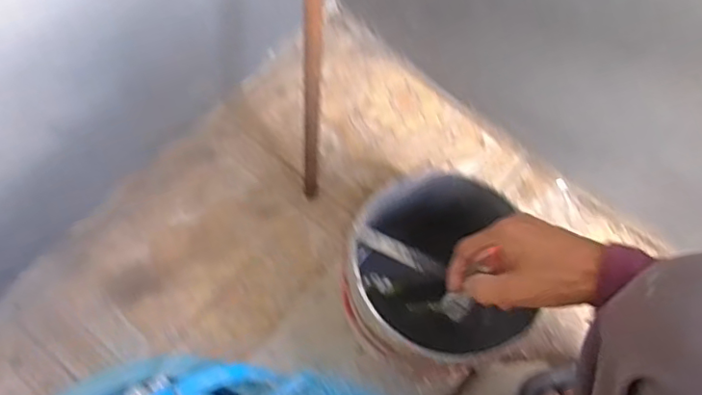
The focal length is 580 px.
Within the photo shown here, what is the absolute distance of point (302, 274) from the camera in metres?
0.823

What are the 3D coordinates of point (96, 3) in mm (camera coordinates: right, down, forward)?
(-254, -194, 582)

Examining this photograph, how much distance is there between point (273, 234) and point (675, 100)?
1.766 feet

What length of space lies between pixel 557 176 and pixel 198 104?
21.40 inches

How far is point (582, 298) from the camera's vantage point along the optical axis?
0.425 metres

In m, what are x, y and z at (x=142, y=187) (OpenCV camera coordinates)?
(-0.305, -0.015, 0.857)

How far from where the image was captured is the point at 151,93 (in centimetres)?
74.6

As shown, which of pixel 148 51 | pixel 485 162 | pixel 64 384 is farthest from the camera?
pixel 485 162

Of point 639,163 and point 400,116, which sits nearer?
point 639,163

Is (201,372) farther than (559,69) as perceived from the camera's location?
No

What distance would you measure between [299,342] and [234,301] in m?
0.166

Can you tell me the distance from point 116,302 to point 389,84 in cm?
51.8

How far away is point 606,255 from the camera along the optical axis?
42.6 centimetres

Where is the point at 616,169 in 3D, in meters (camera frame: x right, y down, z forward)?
(0.362, -0.039, 0.794)

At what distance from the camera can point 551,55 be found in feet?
2.389

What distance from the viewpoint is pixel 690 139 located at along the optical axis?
2.208 feet

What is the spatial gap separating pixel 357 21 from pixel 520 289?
64.6 cm

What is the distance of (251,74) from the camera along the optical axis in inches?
36.13

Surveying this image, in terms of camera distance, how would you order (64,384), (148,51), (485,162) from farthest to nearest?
(485,162)
(64,384)
(148,51)

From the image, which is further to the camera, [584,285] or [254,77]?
[254,77]

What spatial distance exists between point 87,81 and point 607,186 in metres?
0.687

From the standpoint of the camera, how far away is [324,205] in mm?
862

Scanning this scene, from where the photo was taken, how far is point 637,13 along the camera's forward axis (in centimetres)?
59.5
